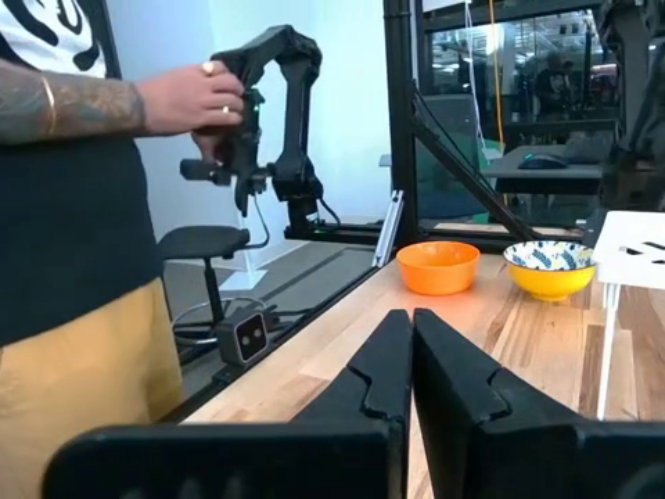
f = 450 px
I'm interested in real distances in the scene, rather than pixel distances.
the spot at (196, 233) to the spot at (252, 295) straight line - 0.74 m
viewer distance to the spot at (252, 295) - 2.84 m
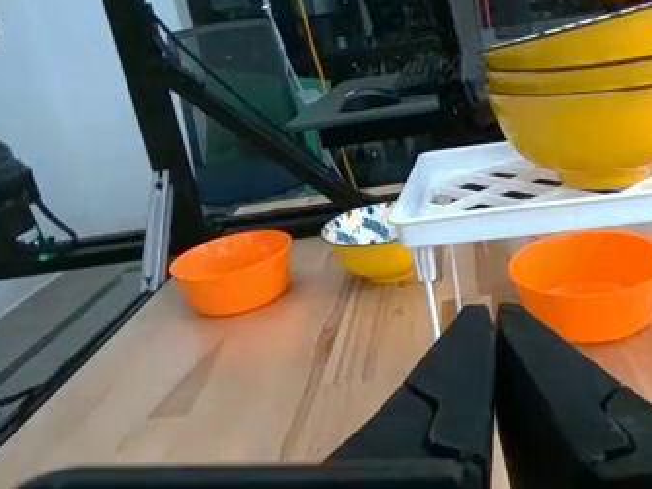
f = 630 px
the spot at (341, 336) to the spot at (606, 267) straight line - 0.22 m
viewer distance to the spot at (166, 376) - 0.54 m
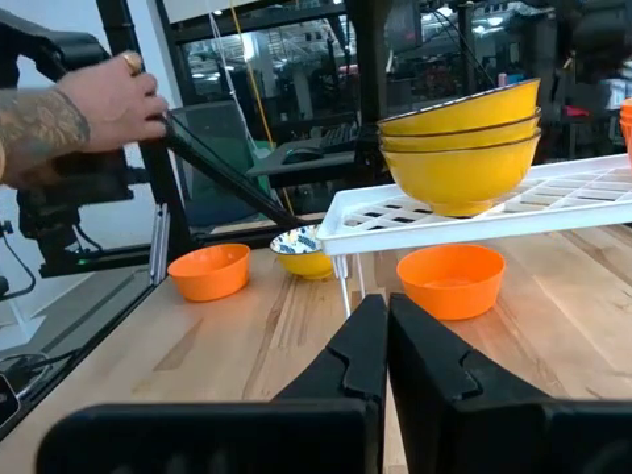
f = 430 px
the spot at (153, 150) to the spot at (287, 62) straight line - 2.93 m
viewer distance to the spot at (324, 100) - 3.48 m
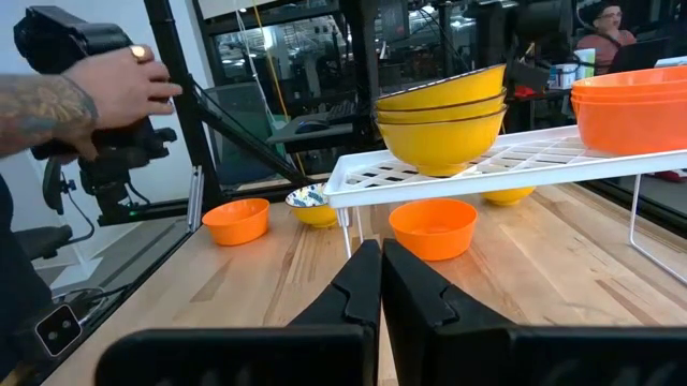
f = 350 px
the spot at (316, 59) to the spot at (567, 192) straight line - 3.19 m
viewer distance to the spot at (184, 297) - 0.47 m
